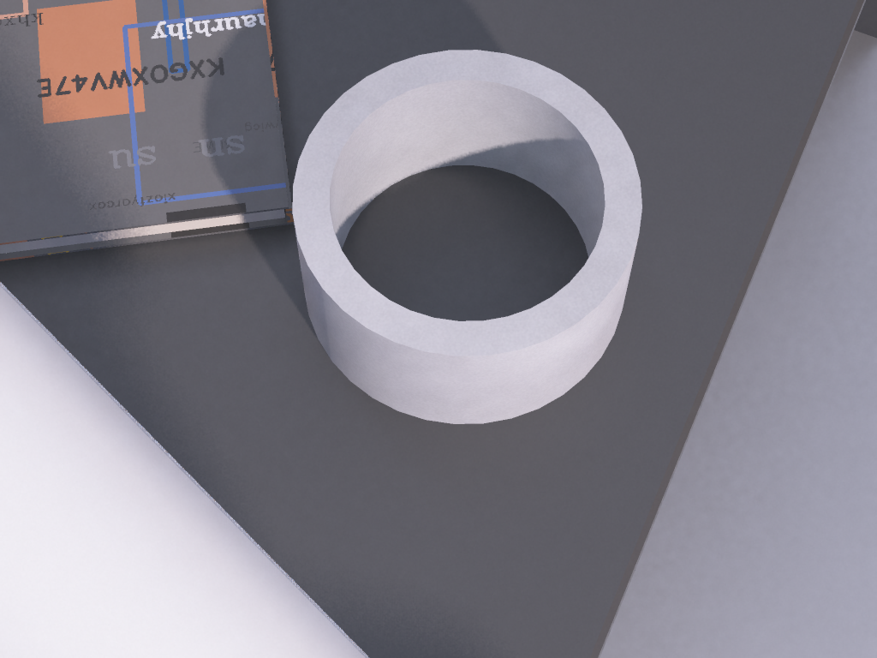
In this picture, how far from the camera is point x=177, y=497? Looks like 21.5 cm.
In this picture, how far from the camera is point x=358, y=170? Looks like 52.1 cm.
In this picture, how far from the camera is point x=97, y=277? Looks like 53.4 cm.
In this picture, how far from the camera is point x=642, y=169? Looks like 55.0 cm.
